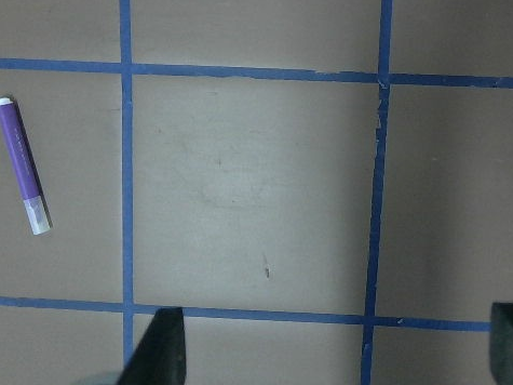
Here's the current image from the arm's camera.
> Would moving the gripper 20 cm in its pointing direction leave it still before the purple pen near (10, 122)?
yes
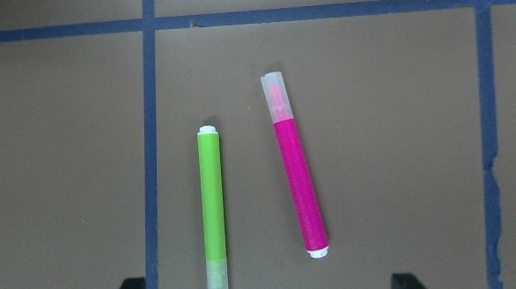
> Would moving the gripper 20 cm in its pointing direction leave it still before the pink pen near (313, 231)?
no
